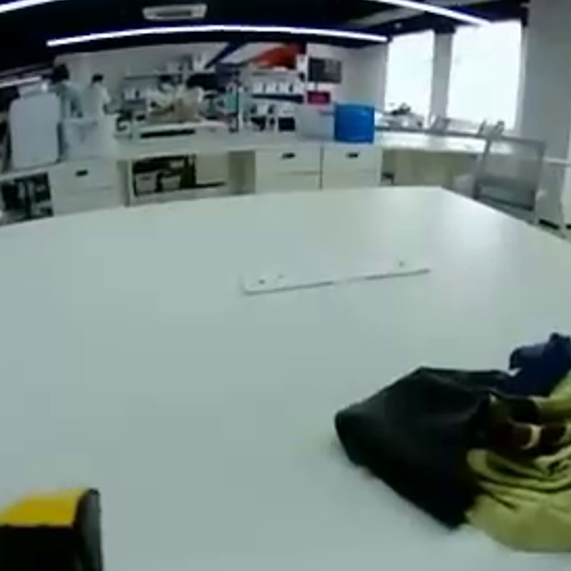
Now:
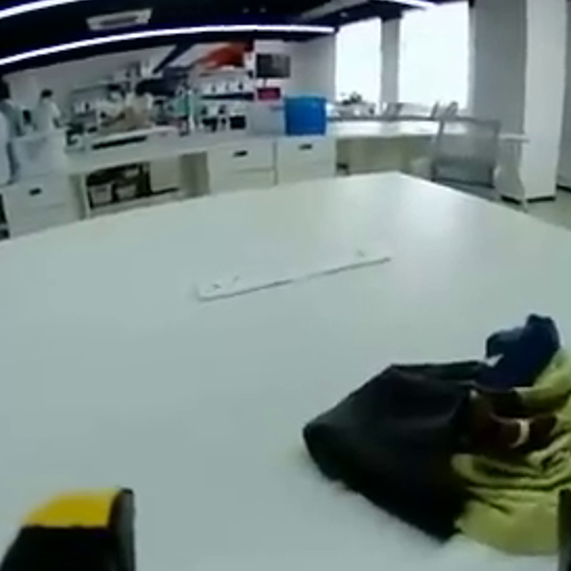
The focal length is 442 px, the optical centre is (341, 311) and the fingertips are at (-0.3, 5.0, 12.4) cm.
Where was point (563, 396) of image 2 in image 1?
out of view
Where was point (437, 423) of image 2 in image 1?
[458, 419]
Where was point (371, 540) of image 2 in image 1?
[390, 526]
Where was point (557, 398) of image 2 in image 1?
[569, 410]
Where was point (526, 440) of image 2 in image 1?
[536, 444]
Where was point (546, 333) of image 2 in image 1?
[566, 351]
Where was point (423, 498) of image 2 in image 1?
[445, 490]
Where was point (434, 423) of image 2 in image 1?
[454, 419]
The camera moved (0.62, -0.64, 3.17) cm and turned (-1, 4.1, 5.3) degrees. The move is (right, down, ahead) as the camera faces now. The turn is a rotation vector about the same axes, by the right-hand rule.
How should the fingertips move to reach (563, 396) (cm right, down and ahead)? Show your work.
Same point in image 1: out of view, so can't triangulate
Estimated depth ≈ 29.1 cm
Right of the camera ≈ 16.3 cm
Down from the camera ≈ 6.3 cm
Offset = (right, down, depth) − fingertips = (16.3, 6.3, 29.1) − (-0.3, 5.0, 12.4) = (16.6, 1.3, 16.7) cm
Is that point where the fingertips would close? no
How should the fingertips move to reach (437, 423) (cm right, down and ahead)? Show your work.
Same point in image 1: (458, 419)
Lens distortion: too large to triangulate
Estimated depth ≈ 28.6 cm
Right of the camera ≈ 6.5 cm
Down from the camera ≈ 7.5 cm
Offset = (right, down, depth) − fingertips = (6.5, 7.5, 28.6) − (-0.3, 5.0, 12.4) = (6.8, 2.5, 16.2) cm
Is that point where the fingertips would close? no
